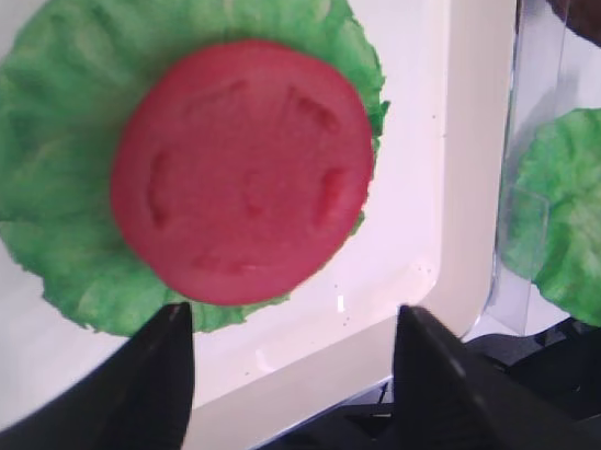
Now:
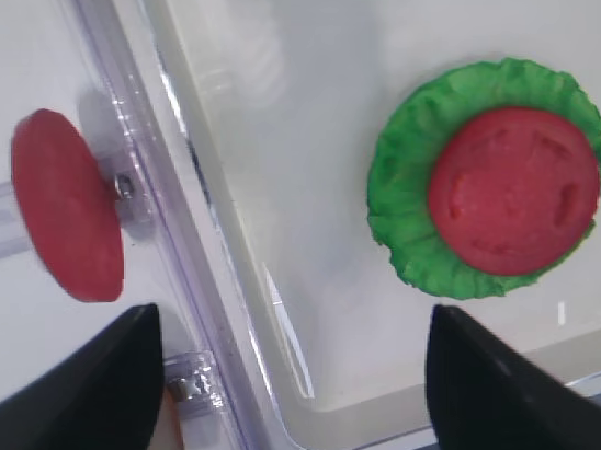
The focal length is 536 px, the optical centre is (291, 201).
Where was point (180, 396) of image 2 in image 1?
out of view
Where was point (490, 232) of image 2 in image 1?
[217, 245]
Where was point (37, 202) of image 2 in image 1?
out of view
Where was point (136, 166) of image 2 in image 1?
out of view
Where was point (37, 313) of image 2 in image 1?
out of view
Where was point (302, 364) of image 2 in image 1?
out of view
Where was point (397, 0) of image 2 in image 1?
out of view
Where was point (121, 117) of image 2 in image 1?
out of view
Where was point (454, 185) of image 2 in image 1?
[156, 170]
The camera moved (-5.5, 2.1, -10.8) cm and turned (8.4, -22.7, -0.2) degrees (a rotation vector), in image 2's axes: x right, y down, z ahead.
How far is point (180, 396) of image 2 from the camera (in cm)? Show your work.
Match in image 1: out of view, so can't triangulate
Depth by eye ≈ 29.7 cm
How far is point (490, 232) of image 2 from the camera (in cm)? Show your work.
Match in image 1: (217, 245)
Lens distortion: small
Corrected for the turn = (217, 245) rotated by (-8.4, 22.7, 0.2) degrees = (434, 329)
Shift in y = 329 - 232 = 97 px
Pixels from centre = 329 - 201 = 128 px
Depth = (focal length × move down - pixels from centre × move ahead) / shift = (536 × 2.1 - 128 × (-10.8)) / 97 = (1125.6 - (-1382.4)) / 97 = 2508 / 97 = 25.9 cm
